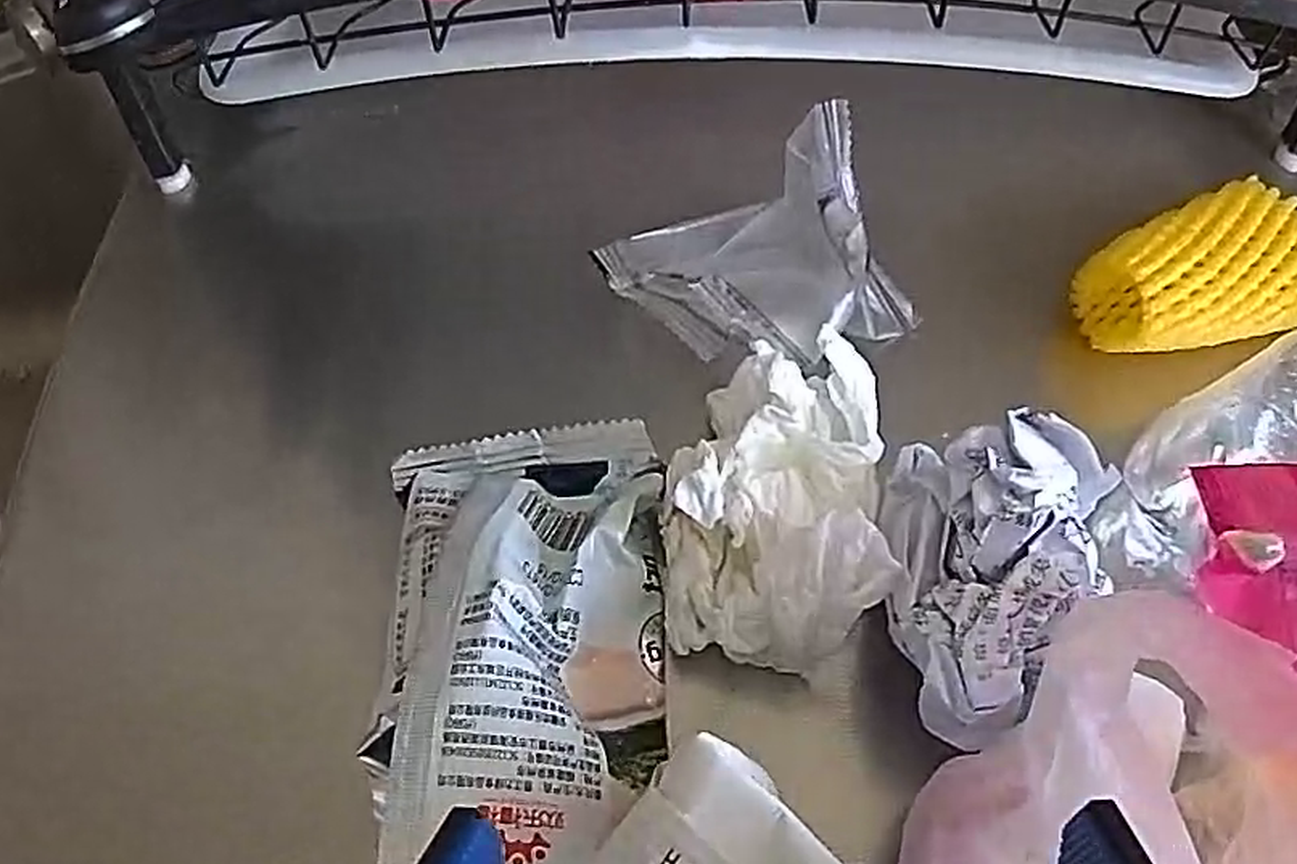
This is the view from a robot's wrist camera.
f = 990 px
Is the gripper opening of 3 in too narrow to fit around the white tissue at (774, 552)? (yes/no)
no
Relative to the pale pink plastic bag at (1257, 835), is the white tissue at (774, 552) on the left or the right in the image?
left
which way does the white tissue at (774, 552) move in the image to get to the pale pink plastic bag at (1257, 835), up or down?
down
